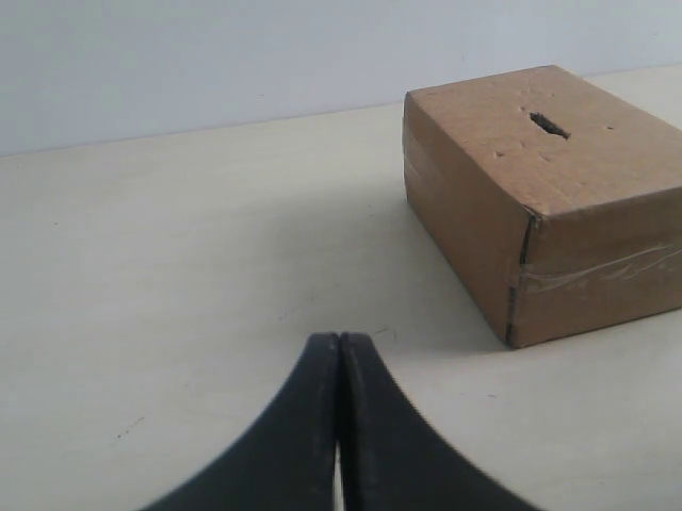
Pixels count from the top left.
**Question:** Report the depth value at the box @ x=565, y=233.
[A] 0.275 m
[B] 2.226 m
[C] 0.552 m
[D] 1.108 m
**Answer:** A

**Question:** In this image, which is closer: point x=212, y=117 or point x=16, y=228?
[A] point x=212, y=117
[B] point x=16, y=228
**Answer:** B

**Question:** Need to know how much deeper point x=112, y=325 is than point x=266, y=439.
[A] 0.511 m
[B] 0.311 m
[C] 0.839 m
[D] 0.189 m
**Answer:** B

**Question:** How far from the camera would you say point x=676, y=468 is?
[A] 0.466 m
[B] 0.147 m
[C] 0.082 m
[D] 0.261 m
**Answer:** D

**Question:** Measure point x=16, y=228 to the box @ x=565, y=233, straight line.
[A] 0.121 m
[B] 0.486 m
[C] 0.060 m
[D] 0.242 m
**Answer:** B

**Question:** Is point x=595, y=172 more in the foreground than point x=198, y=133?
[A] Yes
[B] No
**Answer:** A

